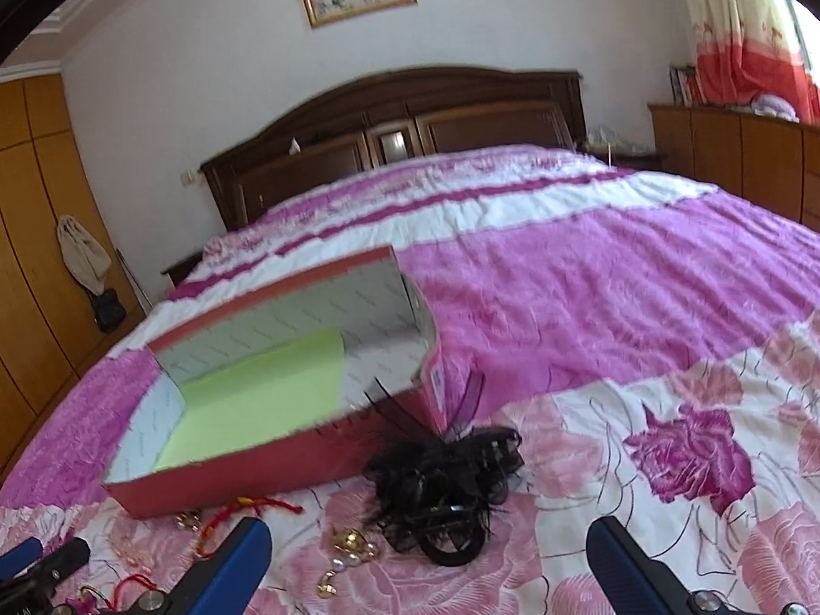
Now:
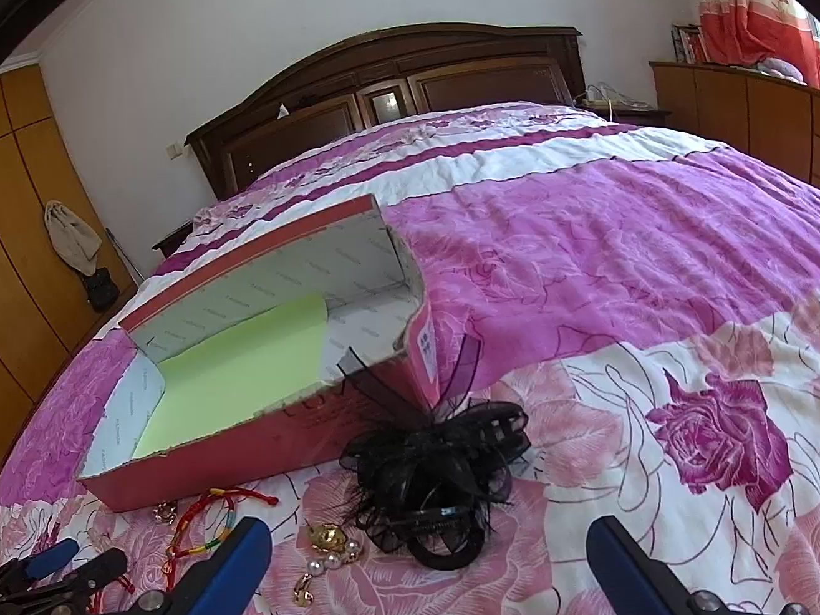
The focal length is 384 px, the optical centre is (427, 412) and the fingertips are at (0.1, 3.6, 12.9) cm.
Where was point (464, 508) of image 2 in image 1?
[469, 508]
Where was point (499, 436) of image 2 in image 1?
[497, 456]
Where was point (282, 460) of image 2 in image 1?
[308, 474]
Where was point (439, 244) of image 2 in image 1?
[447, 290]
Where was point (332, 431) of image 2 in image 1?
[353, 451]
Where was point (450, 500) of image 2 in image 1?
[458, 501]
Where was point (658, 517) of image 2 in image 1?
[631, 520]
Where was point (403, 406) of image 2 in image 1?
[418, 429]
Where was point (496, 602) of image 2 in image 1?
[494, 589]
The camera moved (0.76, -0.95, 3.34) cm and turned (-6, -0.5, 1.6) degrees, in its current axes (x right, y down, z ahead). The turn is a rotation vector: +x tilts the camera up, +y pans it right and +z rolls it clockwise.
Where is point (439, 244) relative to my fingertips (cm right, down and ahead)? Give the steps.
In image 1: (447, 290)
Lens distortion: small
With the camera's turn undone = (447, 290) rotated by (6, 0.5, -1.6) degrees = (447, 243)
Parallax in x = 447 - 439 = 8 px, too small to triangulate
Estimated depth ≈ 32.1 cm
Right of the camera ≈ 1.2 cm
Down from the camera ≈ -15.0 cm
Offset = (right, down, depth) - fingertips = (1.2, -15.0, 32.1) - (0.1, 3.6, 12.9) = (1.1, -18.6, 19.2) cm
Would the fingertips close on that exact spot? no
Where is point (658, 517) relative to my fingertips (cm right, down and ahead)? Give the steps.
In image 1: (631, 520)
Lens distortion: noticeable, but triangulation still works here
With the camera's turn undone = (631, 520) rotated by (6, 0.5, -1.6) degrees = (633, 472)
Parallax in y = 472 - 517 = -45 px
Pixels from centre = 472 - 412 = 60 px
Depth = (focal length * move down - pixels from centre * move ahead) / parallax = (384 * (-0.95) - 60 * 3.34) / (-45) = (-364.8 - 200.4) / (-45) = -565.2 / (-45) = 12.6 cm
Right of the camera ≈ 9.1 cm
Down from the camera ≈ 4.1 cm
Offset = (right, down, depth) - fingertips = (9.1, 4.1, 12.6) - (0.1, 3.6, 12.9) = (9.0, 0.5, -0.3) cm
Would the fingertips close on that exact spot? no
